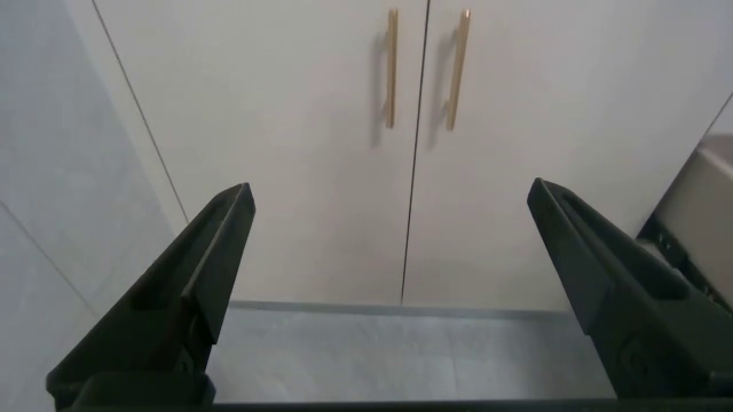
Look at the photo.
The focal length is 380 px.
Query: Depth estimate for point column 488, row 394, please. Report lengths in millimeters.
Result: around 782 millimeters
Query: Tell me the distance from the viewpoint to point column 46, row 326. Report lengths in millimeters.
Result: around 447 millimeters
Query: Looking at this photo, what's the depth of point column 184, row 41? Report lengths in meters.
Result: around 0.467 meters
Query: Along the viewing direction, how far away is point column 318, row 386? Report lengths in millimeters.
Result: around 807 millimeters
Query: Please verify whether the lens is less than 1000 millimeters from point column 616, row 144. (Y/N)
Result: Y
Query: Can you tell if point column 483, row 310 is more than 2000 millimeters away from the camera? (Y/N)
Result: N
